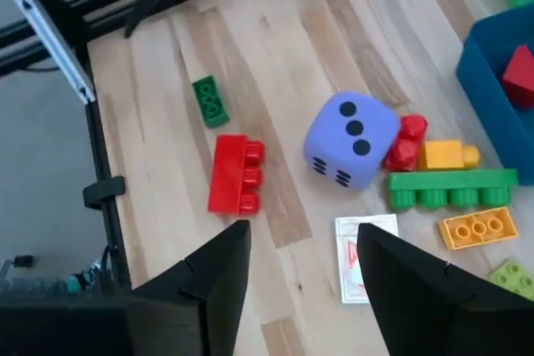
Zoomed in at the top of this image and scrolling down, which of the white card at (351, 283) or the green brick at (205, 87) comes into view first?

The green brick

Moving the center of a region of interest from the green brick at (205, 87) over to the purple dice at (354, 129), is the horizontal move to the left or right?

Right

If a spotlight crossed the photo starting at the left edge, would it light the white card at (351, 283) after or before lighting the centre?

After

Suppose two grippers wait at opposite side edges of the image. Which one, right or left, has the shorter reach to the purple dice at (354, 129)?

Right

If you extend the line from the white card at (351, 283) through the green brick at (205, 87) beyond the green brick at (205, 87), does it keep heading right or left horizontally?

Left

